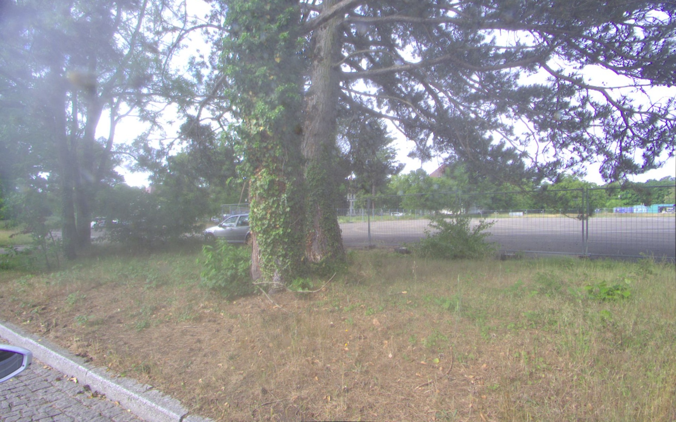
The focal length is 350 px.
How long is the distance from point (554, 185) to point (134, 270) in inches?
390

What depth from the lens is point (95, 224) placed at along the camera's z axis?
37.0 feet

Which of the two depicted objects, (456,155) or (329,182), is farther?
(456,155)

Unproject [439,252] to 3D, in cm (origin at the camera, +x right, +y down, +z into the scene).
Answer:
(286, 95, 981)

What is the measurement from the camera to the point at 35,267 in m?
8.48

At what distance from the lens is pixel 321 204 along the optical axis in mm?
7005

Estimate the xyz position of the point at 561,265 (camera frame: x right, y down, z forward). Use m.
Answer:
(4.82, 1.01, 7.48)

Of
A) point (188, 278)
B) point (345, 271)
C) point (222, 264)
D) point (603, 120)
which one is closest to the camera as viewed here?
point (222, 264)

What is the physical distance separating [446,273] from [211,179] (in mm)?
9413

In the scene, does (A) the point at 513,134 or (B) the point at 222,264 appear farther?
(A) the point at 513,134

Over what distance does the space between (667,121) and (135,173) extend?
17.0m

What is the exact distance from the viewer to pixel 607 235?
62.4 ft

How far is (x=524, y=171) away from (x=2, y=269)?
1322cm

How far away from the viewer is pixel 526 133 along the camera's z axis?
8.16m

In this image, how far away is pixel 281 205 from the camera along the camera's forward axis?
4.74m

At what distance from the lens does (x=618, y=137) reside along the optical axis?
7176 millimetres

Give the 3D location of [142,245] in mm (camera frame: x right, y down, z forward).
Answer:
(-6720, 942, 11849)

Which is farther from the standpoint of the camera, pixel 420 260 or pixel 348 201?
pixel 348 201

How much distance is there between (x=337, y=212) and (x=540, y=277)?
3858mm

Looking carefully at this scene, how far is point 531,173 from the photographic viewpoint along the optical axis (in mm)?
9303

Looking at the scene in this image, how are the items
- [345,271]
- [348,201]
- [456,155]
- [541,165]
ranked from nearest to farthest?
1. [345,271]
2. [541,165]
3. [456,155]
4. [348,201]

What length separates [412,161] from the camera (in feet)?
43.9

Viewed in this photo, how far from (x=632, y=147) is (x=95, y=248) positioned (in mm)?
14999
